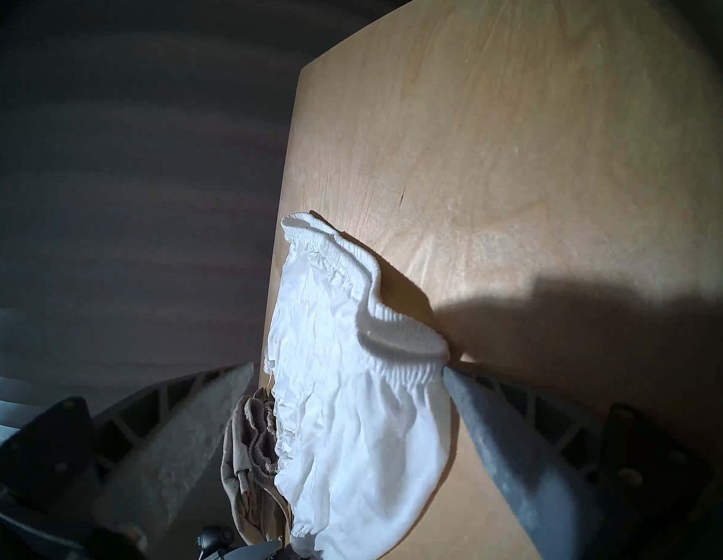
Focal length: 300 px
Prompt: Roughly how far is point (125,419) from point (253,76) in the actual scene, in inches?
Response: 40.2

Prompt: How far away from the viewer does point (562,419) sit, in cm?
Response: 6.5

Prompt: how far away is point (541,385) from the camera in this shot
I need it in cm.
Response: 8.8

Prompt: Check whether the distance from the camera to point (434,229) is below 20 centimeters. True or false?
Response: true

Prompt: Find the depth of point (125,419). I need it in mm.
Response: 59

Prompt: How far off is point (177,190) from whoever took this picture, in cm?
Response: 88.2

